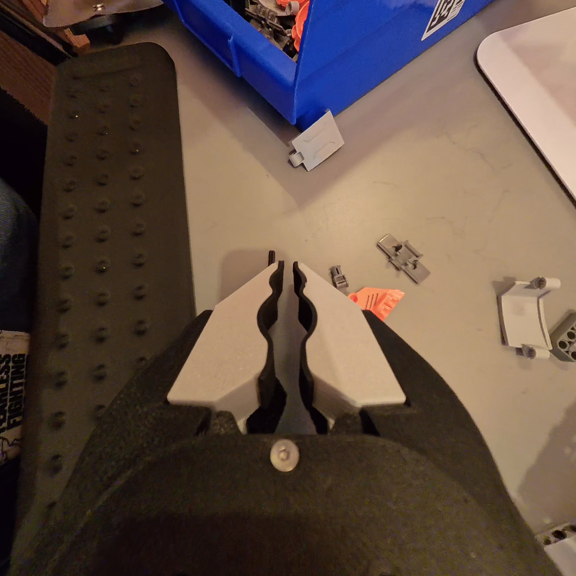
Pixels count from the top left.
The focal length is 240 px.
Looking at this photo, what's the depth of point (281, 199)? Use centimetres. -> 18.3 cm
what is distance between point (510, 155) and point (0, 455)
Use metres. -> 0.366 m
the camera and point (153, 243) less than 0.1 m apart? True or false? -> false
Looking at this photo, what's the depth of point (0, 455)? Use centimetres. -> 12.4 cm
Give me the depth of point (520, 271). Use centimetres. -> 16.0 cm
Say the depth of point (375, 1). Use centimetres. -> 13.2 cm
